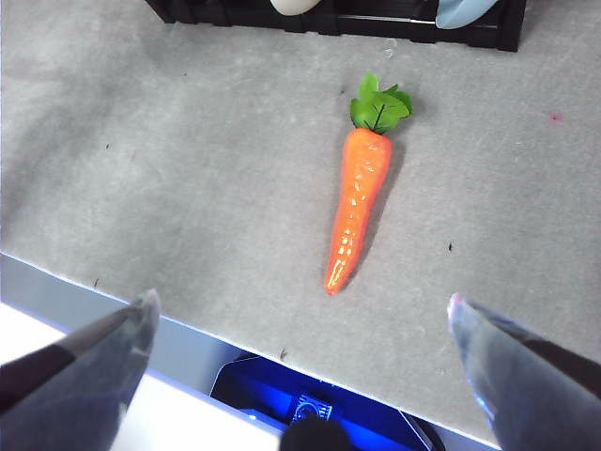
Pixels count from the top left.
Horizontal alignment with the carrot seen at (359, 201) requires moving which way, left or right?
Hmm, right.

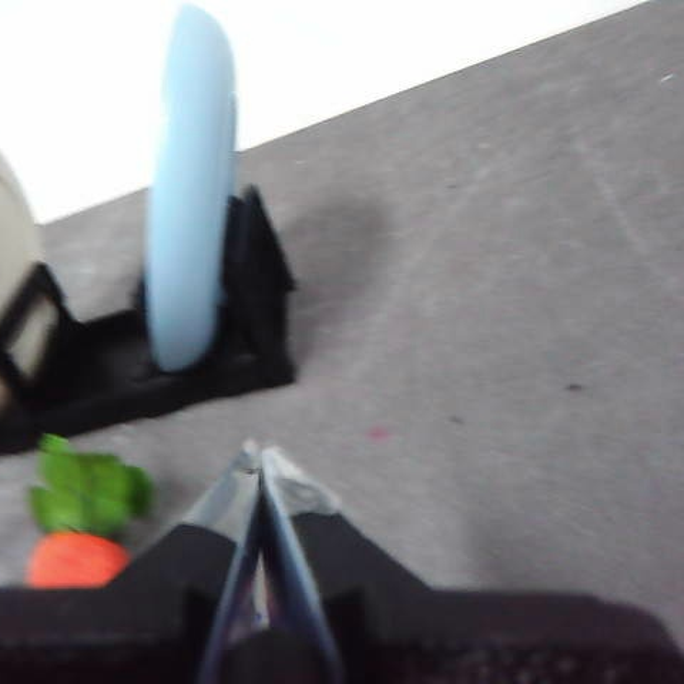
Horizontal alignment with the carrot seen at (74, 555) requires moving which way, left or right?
Hmm, left.

